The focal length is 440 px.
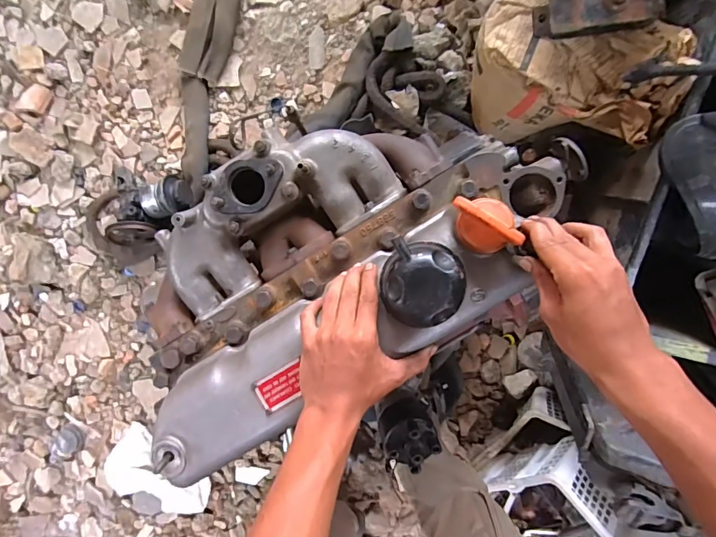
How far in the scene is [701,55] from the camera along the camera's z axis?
640mm

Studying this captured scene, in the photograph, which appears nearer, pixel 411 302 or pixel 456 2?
pixel 411 302

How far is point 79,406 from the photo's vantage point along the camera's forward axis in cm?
115.0

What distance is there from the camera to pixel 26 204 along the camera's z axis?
106.7 cm

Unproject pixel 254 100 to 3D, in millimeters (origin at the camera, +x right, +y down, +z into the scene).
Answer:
(-242, -389, 1018)

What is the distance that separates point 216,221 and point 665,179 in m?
0.63

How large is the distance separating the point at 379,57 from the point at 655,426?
850 mm

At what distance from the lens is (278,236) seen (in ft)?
1.87

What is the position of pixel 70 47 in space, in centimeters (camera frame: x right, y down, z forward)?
(-66.1, -50.6, 99.8)

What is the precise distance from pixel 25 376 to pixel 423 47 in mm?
1282

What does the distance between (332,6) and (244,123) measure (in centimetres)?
31.9

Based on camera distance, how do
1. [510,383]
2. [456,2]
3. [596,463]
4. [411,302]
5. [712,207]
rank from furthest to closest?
[510,383] > [456,2] > [596,463] > [712,207] > [411,302]

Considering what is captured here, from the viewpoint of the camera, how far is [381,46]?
0.94 m

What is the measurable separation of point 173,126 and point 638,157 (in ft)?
3.18

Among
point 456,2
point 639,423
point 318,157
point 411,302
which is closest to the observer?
point 639,423

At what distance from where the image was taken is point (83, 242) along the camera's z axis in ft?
3.57

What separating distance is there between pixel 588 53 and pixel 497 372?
27.48 inches

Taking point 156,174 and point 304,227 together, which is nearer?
point 304,227

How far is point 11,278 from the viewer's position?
1.08 meters

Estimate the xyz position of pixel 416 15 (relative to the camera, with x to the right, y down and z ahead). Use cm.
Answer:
(12.5, -54.7, 96.1)

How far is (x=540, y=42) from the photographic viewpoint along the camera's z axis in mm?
753

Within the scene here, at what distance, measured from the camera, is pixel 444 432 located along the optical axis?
3.563 ft

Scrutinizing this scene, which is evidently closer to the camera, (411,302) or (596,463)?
(411,302)
